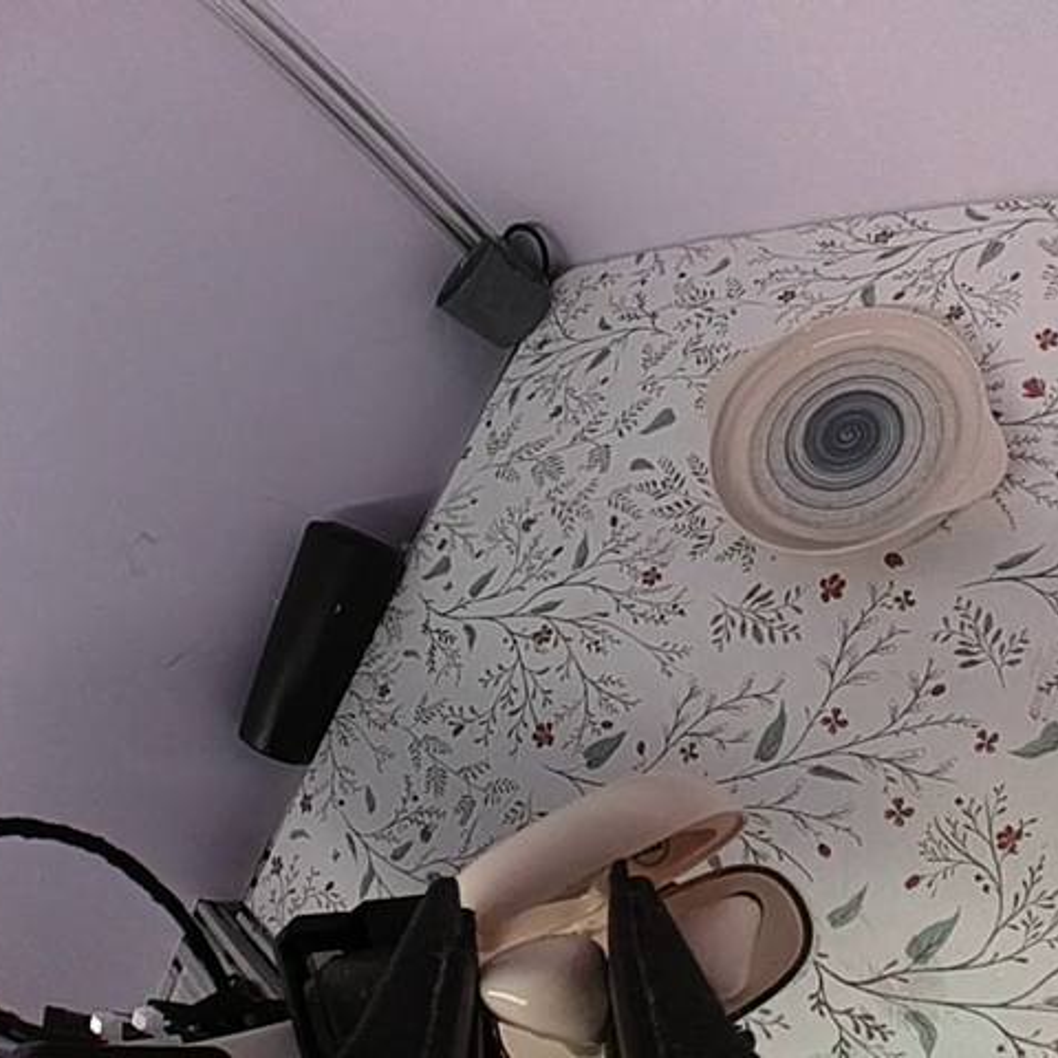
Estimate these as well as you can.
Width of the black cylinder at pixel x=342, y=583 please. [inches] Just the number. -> 3.2
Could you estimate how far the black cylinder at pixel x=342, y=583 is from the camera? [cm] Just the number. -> 63.1
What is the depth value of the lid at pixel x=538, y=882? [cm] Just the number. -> 10.0
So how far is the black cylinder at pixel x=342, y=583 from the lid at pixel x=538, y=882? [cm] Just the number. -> 55.6
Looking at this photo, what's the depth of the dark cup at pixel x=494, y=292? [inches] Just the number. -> 28.7
